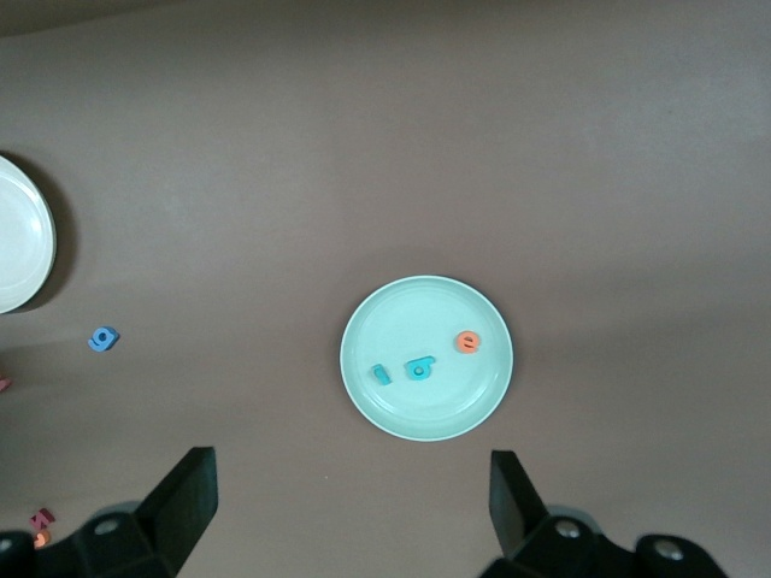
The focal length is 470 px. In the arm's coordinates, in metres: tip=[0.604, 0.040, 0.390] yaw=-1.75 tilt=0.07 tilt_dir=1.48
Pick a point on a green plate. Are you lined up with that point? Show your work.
Green plate: at (410, 312)
Where the gripper would land: (399, 301)
Offset right in the picture ≈ 0.013 m
Offset up in the picture ≈ -0.013 m
Picture right, in the arm's axes = (cos(yaw), sin(yaw)) = (cos(-1.75), sin(-1.75)) = (-0.178, -0.984)
Picture up, in the arm's axes = (-sin(yaw), cos(yaw)) = (0.984, -0.178)
Move = offset right × picture right + offset up × picture up = 0.013 × (-0.178, -0.984) + (-0.013) × (0.984, -0.178) = (-0.015, -0.010) m
New position = tip + move = (0.604, 0.040) + (-0.015, -0.010) = (0.589, 0.030) m
Distance to move = √((-0.015)² + (-0.010)²) = 0.018 m
Lined up (within 0.02 m)? 0.018 < 0.02, so yes
